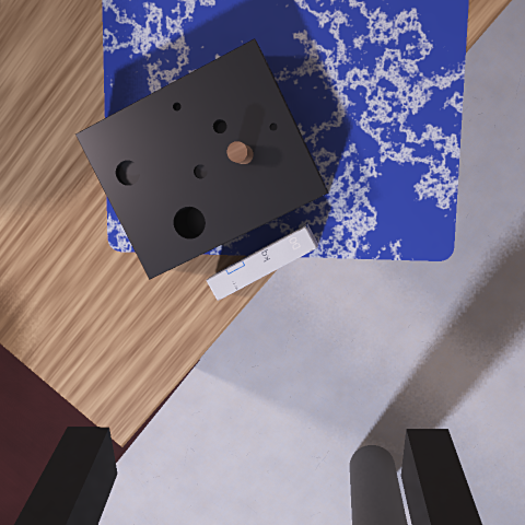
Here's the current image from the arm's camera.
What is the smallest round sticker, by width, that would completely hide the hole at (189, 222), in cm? 2 centimeters
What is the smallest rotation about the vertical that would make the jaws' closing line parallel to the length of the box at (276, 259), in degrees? 29 deg
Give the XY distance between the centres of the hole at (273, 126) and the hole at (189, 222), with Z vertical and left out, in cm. 8 centimeters
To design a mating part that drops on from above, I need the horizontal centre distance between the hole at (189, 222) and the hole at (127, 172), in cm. 5 centimeters
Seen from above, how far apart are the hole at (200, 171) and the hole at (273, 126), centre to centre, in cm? 5 centimeters
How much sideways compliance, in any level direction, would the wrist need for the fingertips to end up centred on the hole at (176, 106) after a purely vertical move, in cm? 14 centimeters
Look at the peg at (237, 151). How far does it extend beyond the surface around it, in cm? 2 centimeters
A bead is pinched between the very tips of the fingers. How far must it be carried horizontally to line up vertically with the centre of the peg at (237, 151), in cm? 10 centimeters
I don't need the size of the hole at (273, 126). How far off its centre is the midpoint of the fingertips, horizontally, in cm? 11 centimeters
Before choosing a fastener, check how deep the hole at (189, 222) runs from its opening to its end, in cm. 3 centimeters
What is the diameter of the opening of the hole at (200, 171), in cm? 1 centimeter
